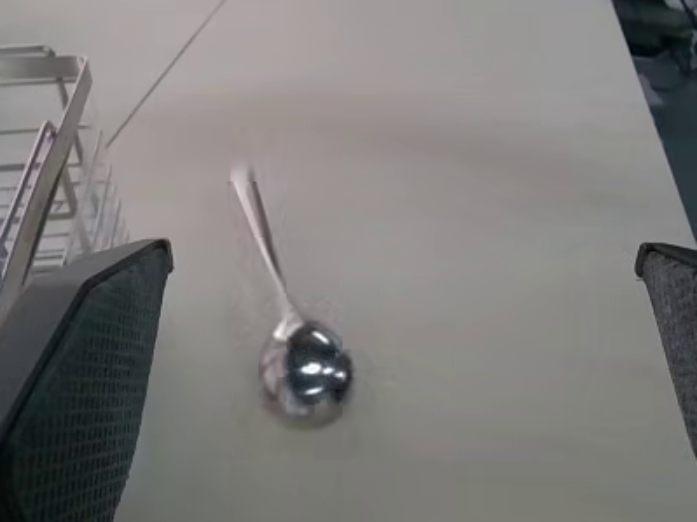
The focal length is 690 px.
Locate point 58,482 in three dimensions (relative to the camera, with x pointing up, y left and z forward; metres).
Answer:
(-0.021, 0.028, 0.067)

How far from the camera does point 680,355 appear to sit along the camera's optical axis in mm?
95

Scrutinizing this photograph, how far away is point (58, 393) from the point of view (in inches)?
2.63

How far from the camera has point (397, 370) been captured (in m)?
0.322

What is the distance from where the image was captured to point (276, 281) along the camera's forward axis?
364 mm

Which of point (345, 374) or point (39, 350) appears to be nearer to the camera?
point (39, 350)

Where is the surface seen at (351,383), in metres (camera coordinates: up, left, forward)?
(-0.055, -0.002, 0.317)

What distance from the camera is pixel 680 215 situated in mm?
421

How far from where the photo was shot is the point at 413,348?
1.094ft

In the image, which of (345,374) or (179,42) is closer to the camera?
(345,374)

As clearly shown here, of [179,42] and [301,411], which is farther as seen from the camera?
[179,42]

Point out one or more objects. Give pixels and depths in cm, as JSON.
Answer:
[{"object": "spoon", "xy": [292, 367], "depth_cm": 32.3}]

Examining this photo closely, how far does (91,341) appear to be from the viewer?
0.075 meters

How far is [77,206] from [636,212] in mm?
324

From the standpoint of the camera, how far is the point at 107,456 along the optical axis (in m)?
0.078

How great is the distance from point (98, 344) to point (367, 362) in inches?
10.06

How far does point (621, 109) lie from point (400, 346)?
11.99 inches
